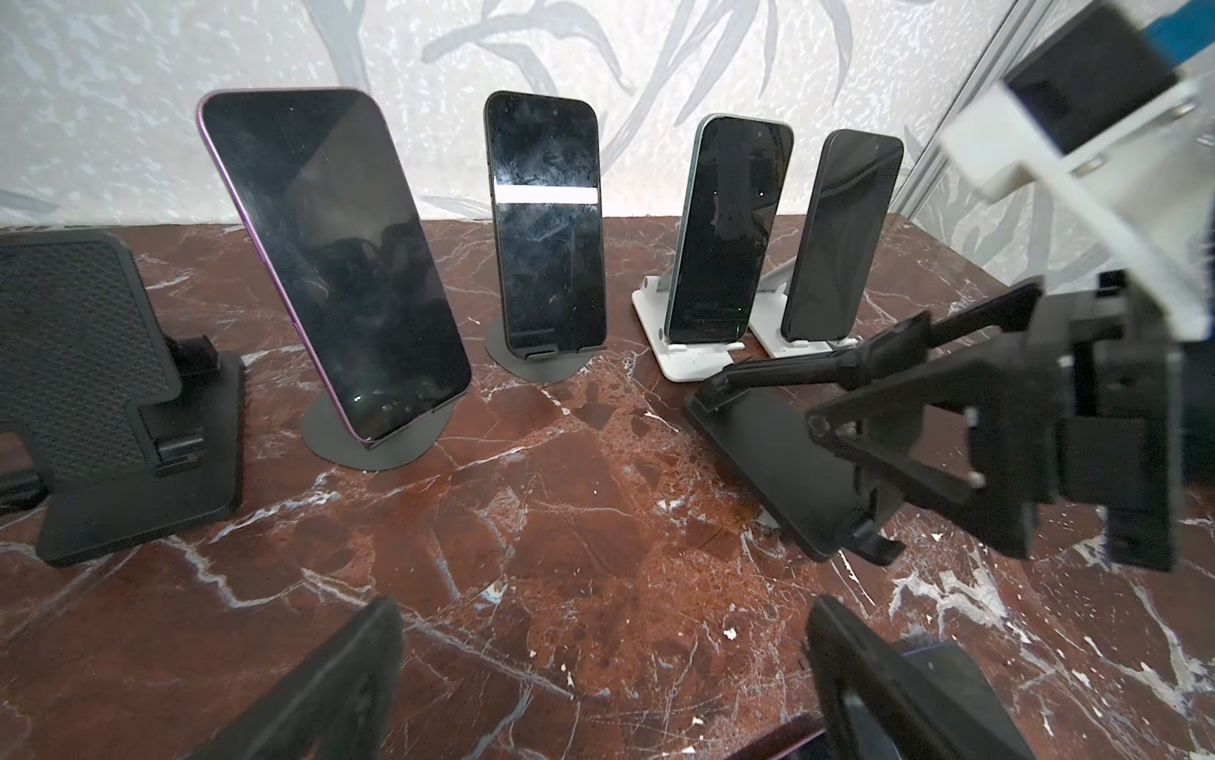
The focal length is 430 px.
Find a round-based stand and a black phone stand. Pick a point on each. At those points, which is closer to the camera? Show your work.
Round-based stand: at (546, 370), depth ~ 32.2 cm
Black phone stand: at (120, 402), depth ~ 18.1 cm
Depths: 18.1 < 32.2
Answer: black phone stand
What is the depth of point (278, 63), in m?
0.35
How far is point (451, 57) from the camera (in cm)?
39.1
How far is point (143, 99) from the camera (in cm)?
33.5
